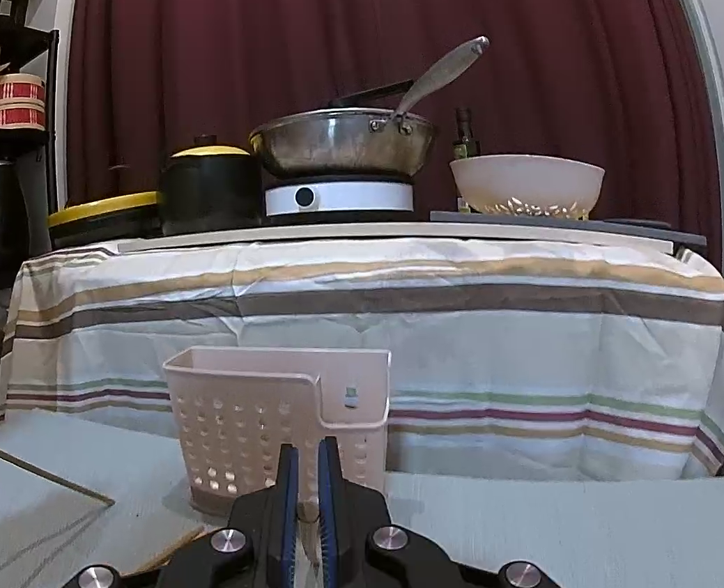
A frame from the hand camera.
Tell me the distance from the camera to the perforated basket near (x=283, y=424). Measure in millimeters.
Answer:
307 mm
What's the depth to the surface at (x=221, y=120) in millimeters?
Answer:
1039 mm
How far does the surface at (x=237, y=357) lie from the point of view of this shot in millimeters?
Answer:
366 mm
